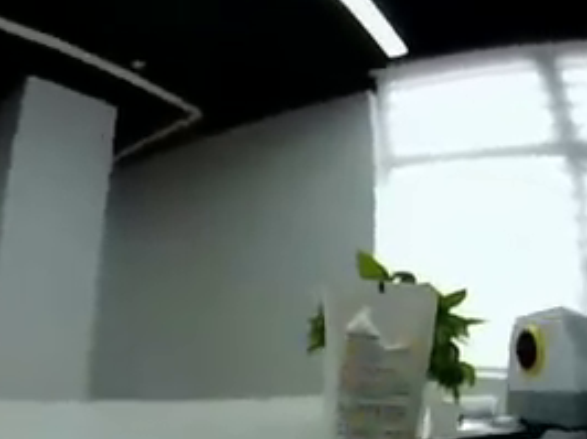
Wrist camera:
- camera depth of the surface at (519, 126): 238.1 centimeters.
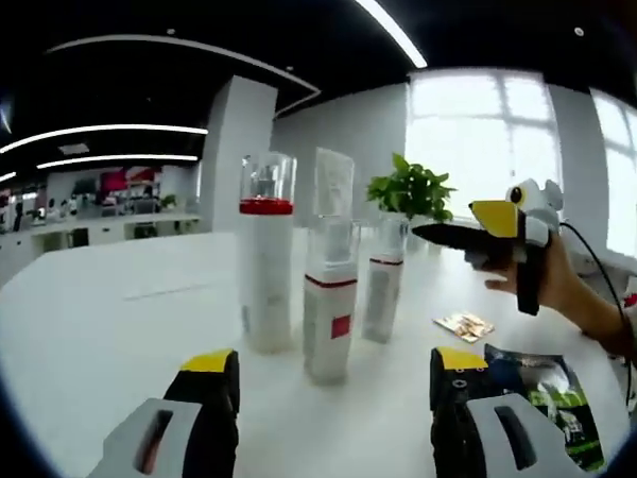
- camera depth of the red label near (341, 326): 13.7 centimeters.
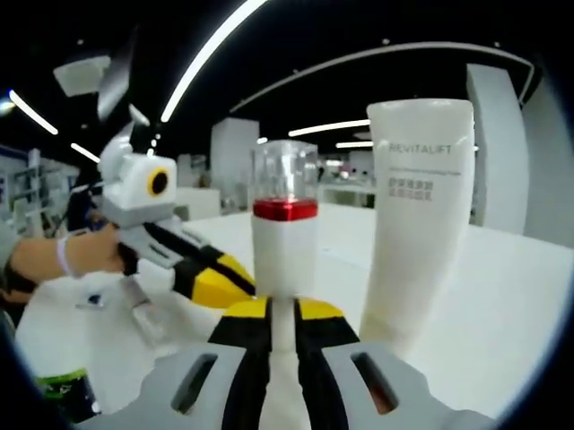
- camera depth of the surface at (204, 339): 13.9 centimeters.
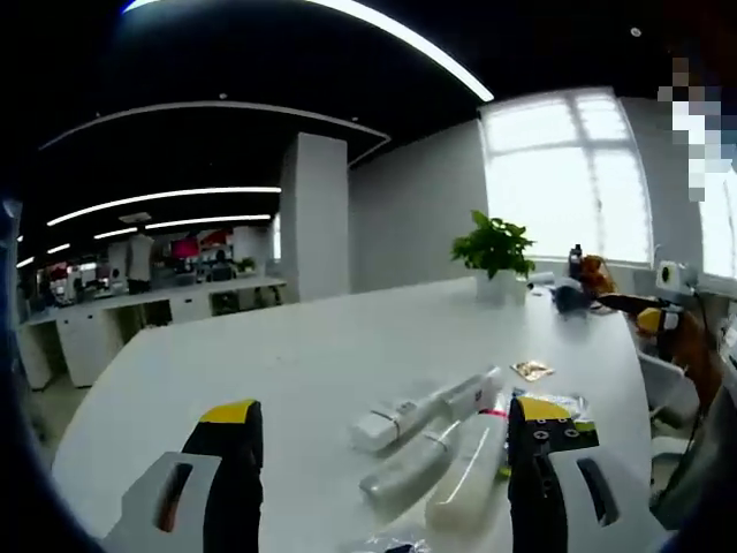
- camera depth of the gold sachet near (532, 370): 34.3 centimeters.
